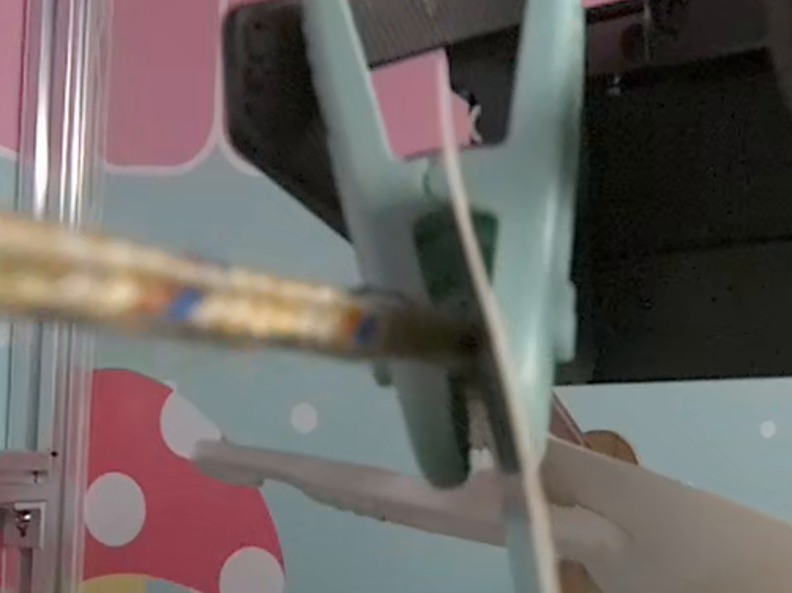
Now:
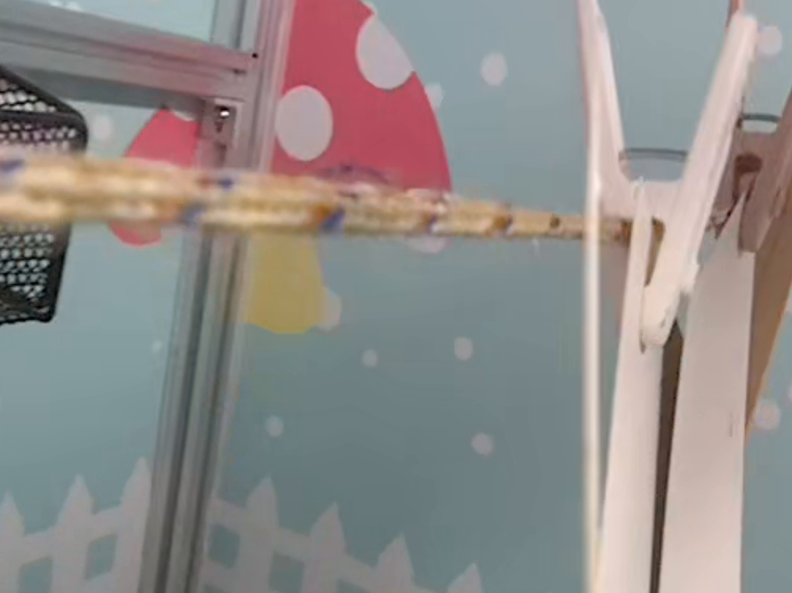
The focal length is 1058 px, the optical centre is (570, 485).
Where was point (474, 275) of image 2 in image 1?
out of view
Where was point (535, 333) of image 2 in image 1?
out of view
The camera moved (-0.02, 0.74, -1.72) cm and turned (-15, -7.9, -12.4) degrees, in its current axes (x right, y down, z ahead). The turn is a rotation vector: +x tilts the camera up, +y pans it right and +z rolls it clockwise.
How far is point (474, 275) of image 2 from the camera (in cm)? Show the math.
In image 1: out of view, so can't triangulate
Depth ≈ 72.8 cm
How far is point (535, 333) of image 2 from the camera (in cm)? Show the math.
In image 1: out of view, so can't triangulate
Depth ≈ 72.2 cm
